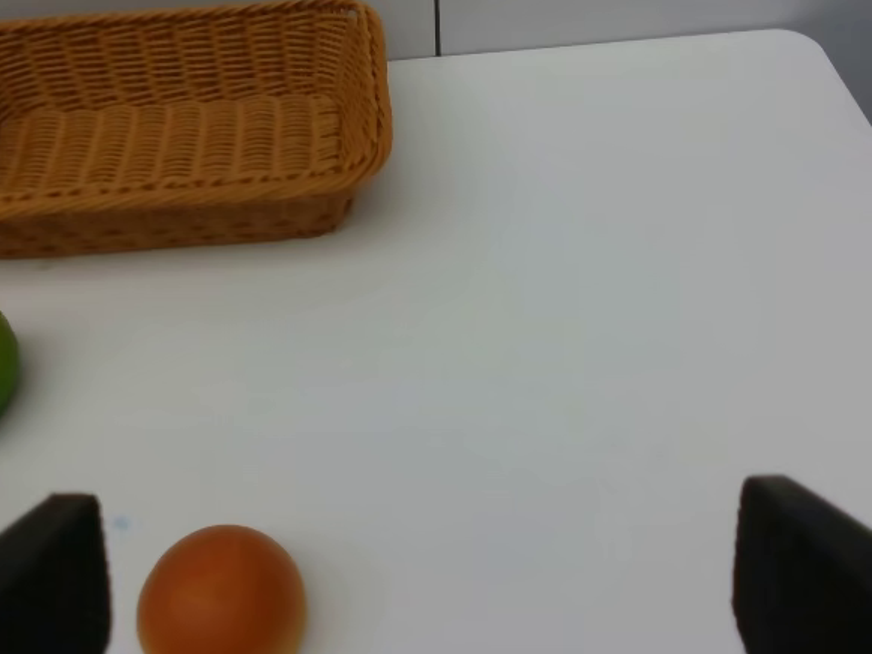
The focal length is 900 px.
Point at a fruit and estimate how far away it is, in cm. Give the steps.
Pixel: (222, 593)
Endpoints: (141, 590), (303, 590)
Size in the image = 303 - 141 = 162 px
Physical size: about 6.2 cm
Depth = focal length * physical size / size in the image = 900 * 6.2 / 162 = 34.4 cm
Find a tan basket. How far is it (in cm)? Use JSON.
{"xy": [152, 212], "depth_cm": 49.6}
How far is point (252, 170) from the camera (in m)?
0.59
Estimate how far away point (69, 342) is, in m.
0.50
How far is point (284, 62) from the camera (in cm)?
63.3
